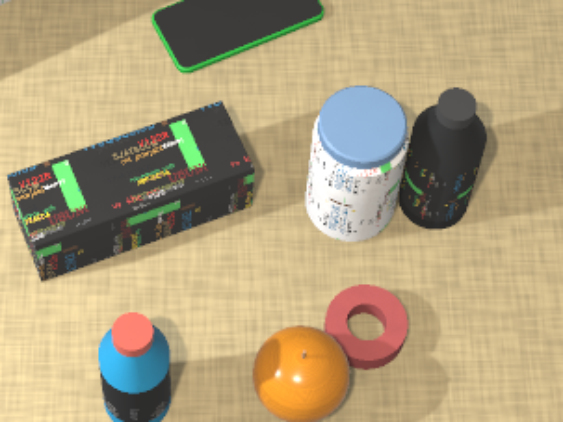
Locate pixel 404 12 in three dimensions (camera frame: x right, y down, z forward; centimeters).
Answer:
(11.0, -17.9, 156.3)

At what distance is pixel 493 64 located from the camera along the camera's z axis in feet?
5.057

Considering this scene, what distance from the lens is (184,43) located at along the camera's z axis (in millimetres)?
1528

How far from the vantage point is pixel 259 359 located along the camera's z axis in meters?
1.346

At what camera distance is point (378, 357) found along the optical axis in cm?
138.7

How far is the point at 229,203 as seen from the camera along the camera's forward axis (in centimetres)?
144.2

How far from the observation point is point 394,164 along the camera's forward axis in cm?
135.4

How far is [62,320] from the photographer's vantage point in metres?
1.410

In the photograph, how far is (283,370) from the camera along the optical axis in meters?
1.327

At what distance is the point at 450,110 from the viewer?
1336mm
